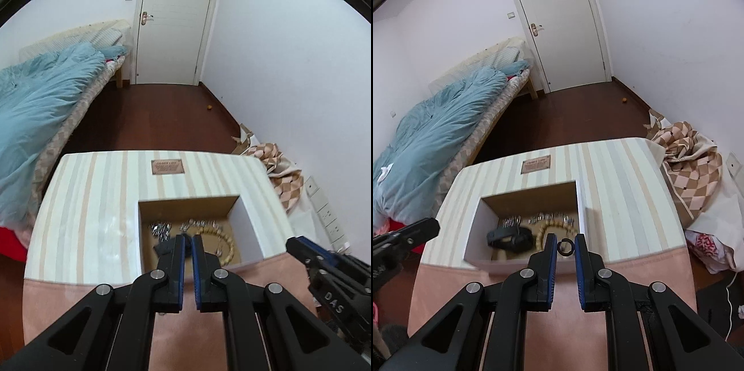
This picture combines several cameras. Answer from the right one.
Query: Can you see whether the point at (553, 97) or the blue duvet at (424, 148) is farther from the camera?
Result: Probably the point at (553, 97).
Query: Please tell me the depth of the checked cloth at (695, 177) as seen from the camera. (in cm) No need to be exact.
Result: 54 cm, roughly.
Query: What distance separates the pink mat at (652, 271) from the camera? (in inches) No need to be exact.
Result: I'd estimate 8 in.
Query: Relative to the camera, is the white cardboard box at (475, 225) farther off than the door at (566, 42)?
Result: no
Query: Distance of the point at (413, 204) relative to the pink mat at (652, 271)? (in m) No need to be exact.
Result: approx 0.59 m
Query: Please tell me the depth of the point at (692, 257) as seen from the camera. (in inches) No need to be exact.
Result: It's about 20 in away.
